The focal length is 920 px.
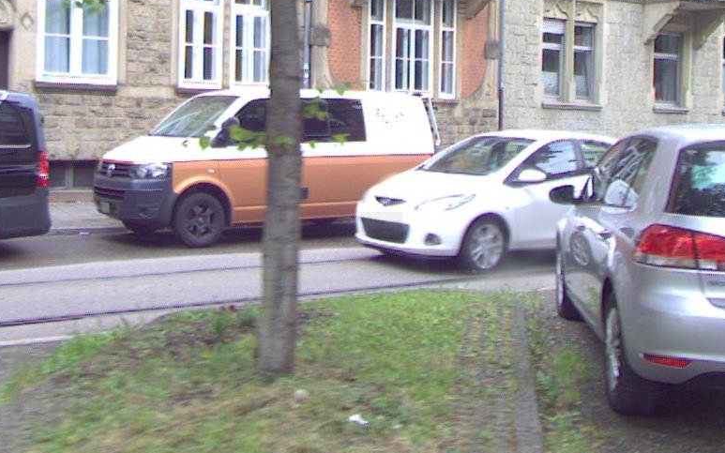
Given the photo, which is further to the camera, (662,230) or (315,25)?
(315,25)

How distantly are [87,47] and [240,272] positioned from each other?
7.91 metres

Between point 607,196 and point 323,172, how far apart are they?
23.7 ft

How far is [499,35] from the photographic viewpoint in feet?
65.4

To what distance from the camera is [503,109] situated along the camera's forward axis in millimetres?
20242

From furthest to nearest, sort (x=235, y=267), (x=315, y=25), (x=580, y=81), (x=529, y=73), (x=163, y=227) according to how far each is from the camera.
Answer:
(x=580, y=81), (x=529, y=73), (x=315, y=25), (x=163, y=227), (x=235, y=267)

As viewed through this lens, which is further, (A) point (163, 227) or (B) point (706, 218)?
(A) point (163, 227)

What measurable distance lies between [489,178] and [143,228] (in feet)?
14.8

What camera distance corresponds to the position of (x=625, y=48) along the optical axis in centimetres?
2244

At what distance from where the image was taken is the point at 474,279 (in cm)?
784

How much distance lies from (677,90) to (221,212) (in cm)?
1596

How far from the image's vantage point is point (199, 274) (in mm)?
8591

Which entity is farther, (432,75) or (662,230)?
(432,75)

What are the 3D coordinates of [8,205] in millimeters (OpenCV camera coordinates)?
(-3758, -202, 9534)

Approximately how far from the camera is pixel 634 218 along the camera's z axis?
4.71 meters

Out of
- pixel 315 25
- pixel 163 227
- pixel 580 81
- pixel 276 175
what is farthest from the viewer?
pixel 580 81

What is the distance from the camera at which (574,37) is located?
71.7 ft

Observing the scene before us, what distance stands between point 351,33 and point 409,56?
149 cm

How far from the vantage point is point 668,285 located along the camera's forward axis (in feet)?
14.9

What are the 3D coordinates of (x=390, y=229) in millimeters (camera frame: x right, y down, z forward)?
(302, 21, 10617)

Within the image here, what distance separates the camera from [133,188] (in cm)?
1076

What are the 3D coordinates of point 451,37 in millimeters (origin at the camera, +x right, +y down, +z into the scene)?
(1805, -3734, 18881)

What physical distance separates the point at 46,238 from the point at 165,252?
179 cm
